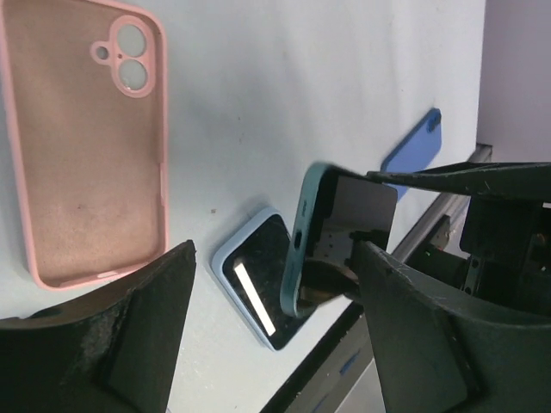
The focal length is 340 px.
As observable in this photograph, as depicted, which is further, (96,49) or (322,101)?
(322,101)

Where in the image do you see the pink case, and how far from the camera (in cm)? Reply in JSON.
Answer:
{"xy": [86, 146], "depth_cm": 17.9}

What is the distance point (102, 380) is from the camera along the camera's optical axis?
72 millimetres

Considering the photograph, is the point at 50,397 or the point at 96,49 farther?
the point at 96,49

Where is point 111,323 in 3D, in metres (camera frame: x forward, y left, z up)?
(0.076, 0.038, -0.026)

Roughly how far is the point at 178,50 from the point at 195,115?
0.132 ft

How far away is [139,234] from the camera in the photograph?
0.213 m

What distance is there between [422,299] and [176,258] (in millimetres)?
83

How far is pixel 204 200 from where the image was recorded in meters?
0.245

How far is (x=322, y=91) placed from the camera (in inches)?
11.79

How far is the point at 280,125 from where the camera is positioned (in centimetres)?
27.6

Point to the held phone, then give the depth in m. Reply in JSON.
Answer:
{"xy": [331, 241], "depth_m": 0.155}

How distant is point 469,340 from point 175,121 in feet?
0.655

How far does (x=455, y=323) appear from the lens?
66mm

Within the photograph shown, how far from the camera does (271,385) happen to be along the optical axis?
371 millimetres

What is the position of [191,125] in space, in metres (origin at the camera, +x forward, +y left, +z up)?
(0.222, 0.058, 0.056)

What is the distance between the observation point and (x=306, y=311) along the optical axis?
15.3 cm

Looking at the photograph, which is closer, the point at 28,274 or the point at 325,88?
the point at 28,274

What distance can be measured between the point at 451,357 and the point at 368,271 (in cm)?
6.1
